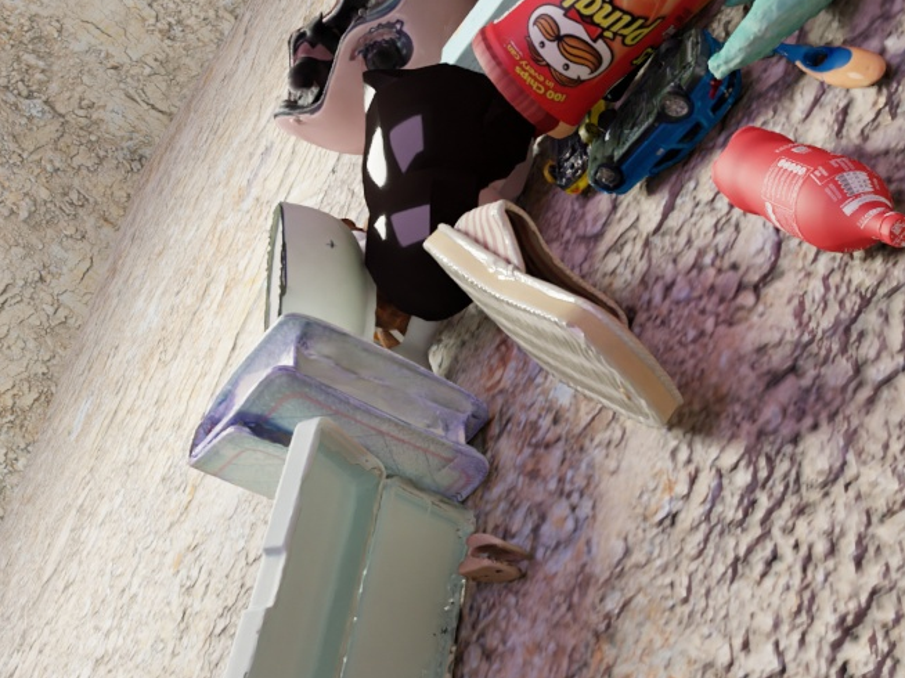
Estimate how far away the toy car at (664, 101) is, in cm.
74.1
